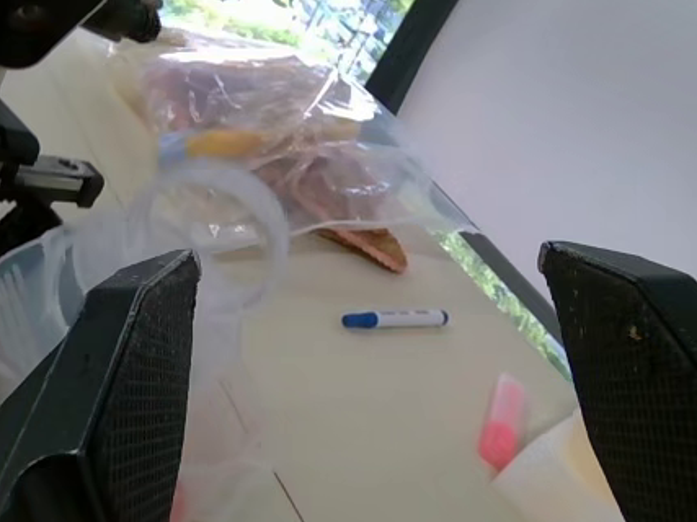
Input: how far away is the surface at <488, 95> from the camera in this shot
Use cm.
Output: around 82.3 cm
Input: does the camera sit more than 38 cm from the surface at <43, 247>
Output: no
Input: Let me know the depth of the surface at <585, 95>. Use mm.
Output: around 736 mm
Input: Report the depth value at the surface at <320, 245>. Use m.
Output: around 0.602 m
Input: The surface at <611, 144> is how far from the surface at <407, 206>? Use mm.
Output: around 267 mm
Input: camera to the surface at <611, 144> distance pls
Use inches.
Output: around 28.2 in
